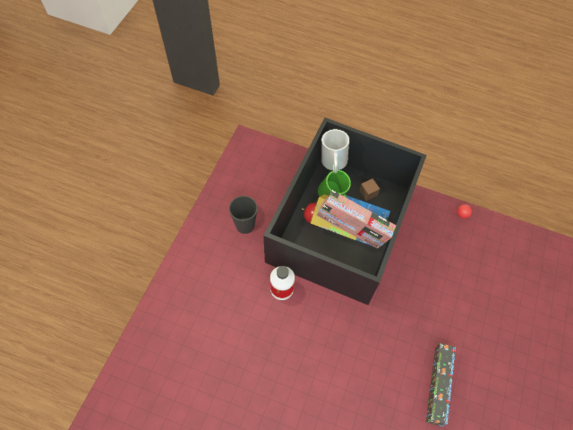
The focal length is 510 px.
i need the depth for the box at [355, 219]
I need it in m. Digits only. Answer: 1.2
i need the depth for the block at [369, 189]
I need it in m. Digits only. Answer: 1.4
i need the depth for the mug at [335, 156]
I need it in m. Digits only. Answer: 1.3
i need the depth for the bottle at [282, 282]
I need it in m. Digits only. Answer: 1.2
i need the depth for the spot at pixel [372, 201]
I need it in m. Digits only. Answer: 1.5
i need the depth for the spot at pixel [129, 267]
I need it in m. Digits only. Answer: 2.1
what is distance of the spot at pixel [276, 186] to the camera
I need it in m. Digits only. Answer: 1.5
